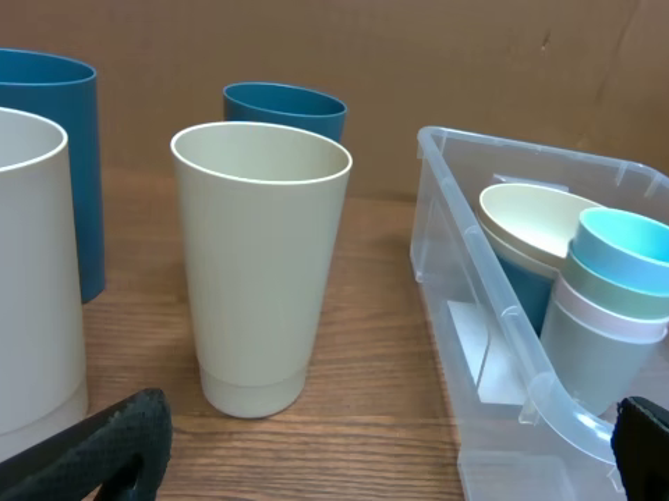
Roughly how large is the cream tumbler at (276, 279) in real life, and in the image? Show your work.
Actual size ~ 17.6 cm
Edges: (257, 123), (291, 402)
Size in pixels = sqrt((291 - 257)**2 + (402 - 123)**2) = 281 px
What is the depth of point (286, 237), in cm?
21.5
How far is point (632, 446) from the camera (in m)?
0.089
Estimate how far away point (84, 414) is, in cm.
25.6
